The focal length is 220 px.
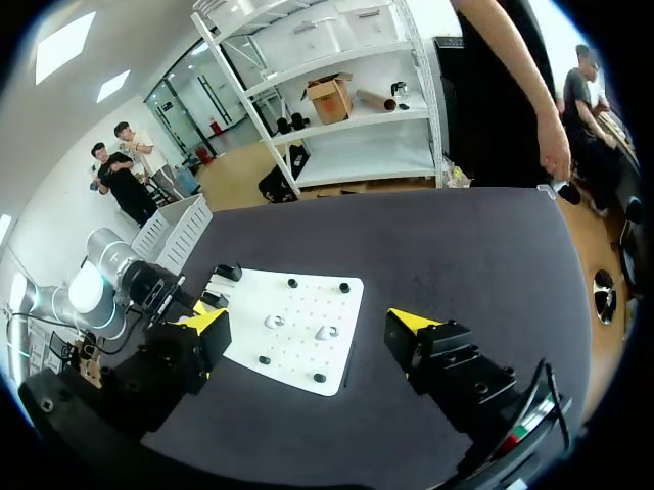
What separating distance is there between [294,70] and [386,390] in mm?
1452

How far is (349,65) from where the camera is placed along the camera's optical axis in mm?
1185

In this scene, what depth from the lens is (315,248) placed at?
1.181ft

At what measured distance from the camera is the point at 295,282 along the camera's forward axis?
1.018 ft

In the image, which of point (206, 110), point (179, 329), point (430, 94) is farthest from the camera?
point (206, 110)

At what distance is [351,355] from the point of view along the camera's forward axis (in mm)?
227

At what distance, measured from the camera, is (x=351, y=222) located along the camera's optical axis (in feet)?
1.209

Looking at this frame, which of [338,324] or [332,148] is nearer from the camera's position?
[338,324]

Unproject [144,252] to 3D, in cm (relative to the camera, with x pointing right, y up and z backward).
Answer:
(-61.5, -5.2, -60.5)

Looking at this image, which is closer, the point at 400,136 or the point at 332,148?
the point at 400,136

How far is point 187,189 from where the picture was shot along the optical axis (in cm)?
260.9

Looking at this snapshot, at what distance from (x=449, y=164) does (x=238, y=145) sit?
154.85 inches

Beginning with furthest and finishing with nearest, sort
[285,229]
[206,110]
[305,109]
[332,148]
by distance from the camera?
[206,110] → [332,148] → [305,109] → [285,229]

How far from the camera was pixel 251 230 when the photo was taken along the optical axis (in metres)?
0.465

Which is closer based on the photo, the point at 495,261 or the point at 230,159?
the point at 495,261

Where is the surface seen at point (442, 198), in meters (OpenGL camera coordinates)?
(0.223, 0.069, -0.324)

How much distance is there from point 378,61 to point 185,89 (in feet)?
12.384

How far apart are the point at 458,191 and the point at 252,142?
3851 mm

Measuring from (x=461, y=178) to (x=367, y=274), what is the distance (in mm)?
1384

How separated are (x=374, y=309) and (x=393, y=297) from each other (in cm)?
2.9

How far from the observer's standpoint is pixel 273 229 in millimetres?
439

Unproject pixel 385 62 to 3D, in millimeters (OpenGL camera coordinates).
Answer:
(507, 1251, -1095)

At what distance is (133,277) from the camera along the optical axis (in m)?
0.241
